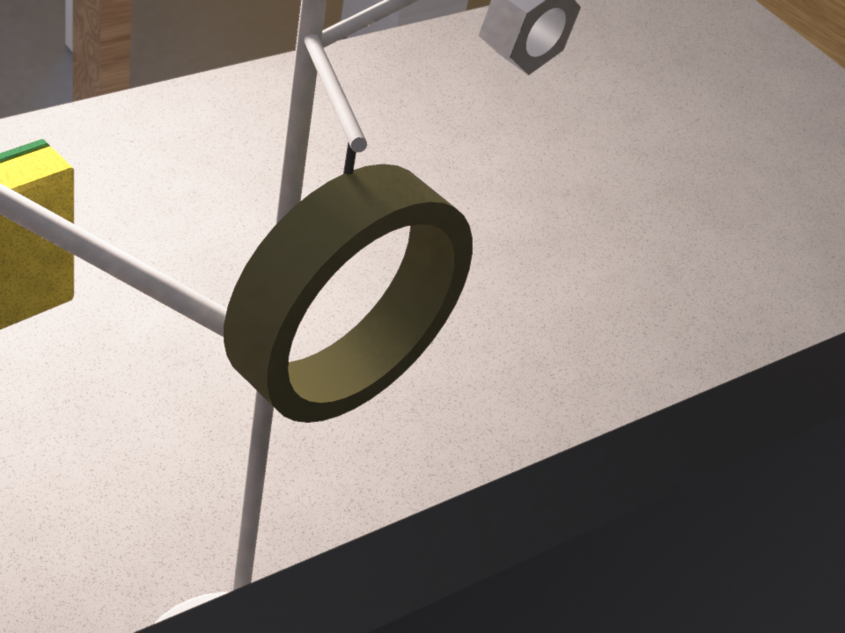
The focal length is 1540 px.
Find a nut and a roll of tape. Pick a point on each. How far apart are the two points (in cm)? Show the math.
Nut: at (529, 30), depth: about 67.5 cm
Roll of tape: at (310, 265), depth: about 49.6 cm
Difference in the image plane: about 13.7 cm
Depth difference = 67.5 - 49.6 = 17.9 cm
Distance = sqrt(difference in the image plane^2 + depth difference^2) = sqrt(13.7^2 + 17.9^2) = 22.5 cm
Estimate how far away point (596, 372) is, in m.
1.098
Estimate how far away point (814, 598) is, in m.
0.430
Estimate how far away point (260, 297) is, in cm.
50.4
